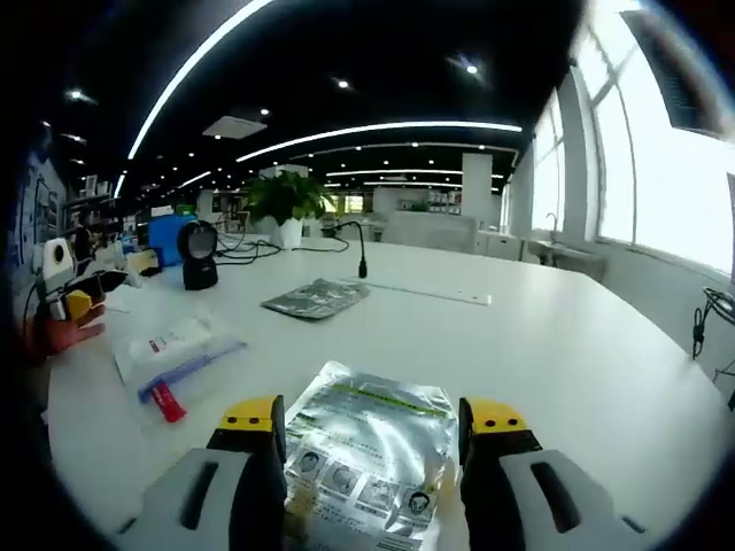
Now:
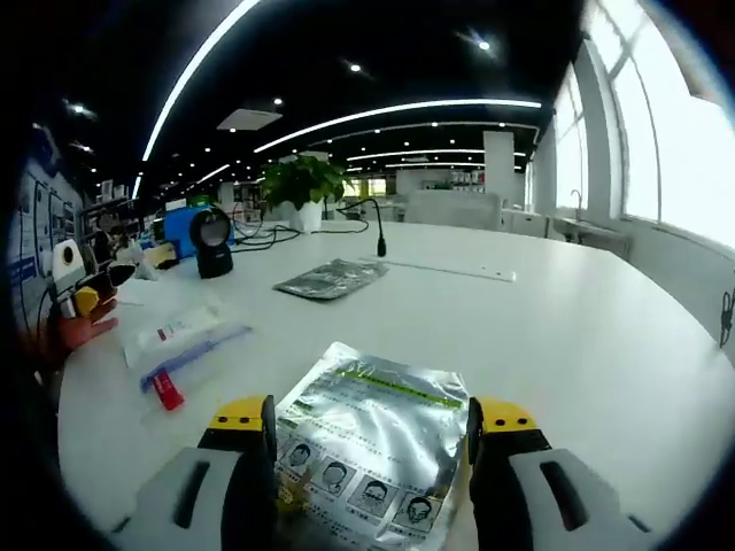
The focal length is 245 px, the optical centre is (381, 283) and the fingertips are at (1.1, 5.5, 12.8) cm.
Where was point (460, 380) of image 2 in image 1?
[444, 394]
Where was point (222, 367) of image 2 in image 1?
[220, 382]
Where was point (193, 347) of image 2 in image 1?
[189, 360]
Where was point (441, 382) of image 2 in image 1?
[428, 396]
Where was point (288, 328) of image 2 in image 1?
[281, 346]
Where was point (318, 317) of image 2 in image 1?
[307, 336]
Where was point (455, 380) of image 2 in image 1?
[440, 394]
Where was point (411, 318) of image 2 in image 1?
[396, 339]
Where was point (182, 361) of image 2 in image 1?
[180, 373]
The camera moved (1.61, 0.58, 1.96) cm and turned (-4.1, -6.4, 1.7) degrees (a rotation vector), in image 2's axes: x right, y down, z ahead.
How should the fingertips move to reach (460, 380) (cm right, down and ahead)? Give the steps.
In image 1: (444, 394)
Lens distortion: small
Without the rotation = (444, 394) rotated by (4.1, 6.4, -1.7) degrees = (475, 375)
Shift in x = 475 - 460 = 15 px
Pixels from centre = 475 - 381 = 94 px
Depth = (focal length × move right - pixels from centre × move ahead) / shift = (245 × 1.61 - 94 × 1.96) / 15 = (394.45 - 184.24) / 15 = 210.21 / 15 = 14.0 cm
Right of the camera ≈ 5.0 cm
Down from the camera ≈ 6.1 cm
Offset = (right, down, depth) - fingertips = (5.0, 6.1, 14.0) - (1.1, 5.5, 12.8) = (3.9, 0.6, 1.2) cm
Is that point where the fingertips would close? maybe
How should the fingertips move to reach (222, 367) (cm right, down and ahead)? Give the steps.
In image 1: (220, 382)
Lens distortion: large, but it has little effect on this depth
Without the rotation = (220, 382) rotated by (4.1, 6.4, -1.7) degrees = (262, 361)
Shift in x = 262 - 222 = 40 px
Pixels from centre = 262 - 381 = -119 px
Depth = (focal length × move right - pixels from centre × move ahead) / shift = (245 × 1.61 - (-119) × 1.96) / 40 = (394.45 - (-233.24)) / 40 = 627.69 / 40 = 15.7 cm
Right of the camera ≈ -12.8 cm
Down from the camera ≈ 6.8 cm
Offset = (right, down, depth) - fingertips = (-12.8, 6.8, 15.7) - (1.1, 5.5, 12.8) = (-13.9, 1.3, 2.9) cm
Is that point where the fingertips would close? no
